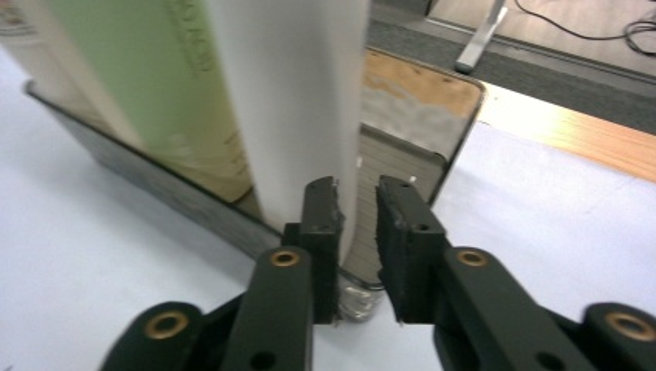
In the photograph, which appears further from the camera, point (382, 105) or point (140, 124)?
point (382, 105)

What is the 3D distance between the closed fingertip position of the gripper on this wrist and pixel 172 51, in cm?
10.5

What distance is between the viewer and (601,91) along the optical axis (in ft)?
4.11

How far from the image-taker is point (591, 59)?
1353 millimetres

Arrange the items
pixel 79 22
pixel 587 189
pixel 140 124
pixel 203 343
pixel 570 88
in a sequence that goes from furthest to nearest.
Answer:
pixel 570 88 > pixel 587 189 > pixel 140 124 > pixel 79 22 > pixel 203 343

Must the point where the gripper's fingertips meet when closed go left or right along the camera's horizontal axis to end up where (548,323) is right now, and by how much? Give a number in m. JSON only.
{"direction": "right", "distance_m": 0.026}

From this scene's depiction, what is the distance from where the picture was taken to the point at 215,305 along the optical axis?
8.35 inches

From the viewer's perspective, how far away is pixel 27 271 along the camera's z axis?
0.23 meters

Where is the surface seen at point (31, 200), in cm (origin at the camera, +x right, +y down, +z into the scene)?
(-22.8, 1.2, 25.8)

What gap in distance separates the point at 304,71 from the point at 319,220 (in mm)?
52

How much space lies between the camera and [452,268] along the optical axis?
68 millimetres

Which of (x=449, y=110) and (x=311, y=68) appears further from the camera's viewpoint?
(x=449, y=110)

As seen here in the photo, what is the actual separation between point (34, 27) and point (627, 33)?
6.570ft

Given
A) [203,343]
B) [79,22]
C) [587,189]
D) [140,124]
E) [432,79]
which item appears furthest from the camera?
[587,189]

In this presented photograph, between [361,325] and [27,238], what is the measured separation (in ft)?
0.80

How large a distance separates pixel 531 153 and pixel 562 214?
5.6 cm

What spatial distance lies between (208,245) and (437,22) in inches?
62.68

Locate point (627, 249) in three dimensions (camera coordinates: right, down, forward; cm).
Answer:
(20.5, 4.4, 22.8)

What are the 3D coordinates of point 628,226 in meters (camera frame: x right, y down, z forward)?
(0.214, 0.030, 0.237)

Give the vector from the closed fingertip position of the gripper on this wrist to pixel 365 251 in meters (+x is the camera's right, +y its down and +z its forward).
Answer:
(0.018, 0.039, 0.118)

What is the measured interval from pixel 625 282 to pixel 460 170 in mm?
125

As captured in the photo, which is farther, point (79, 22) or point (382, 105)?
point (382, 105)

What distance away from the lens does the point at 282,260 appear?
7.2 centimetres

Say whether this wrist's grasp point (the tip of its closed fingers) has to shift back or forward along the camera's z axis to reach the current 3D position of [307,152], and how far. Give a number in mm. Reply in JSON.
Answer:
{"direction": "forward", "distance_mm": 21}

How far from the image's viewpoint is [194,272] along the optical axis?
22.4 centimetres

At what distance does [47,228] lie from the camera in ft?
0.80

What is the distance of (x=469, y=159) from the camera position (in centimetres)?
27.2
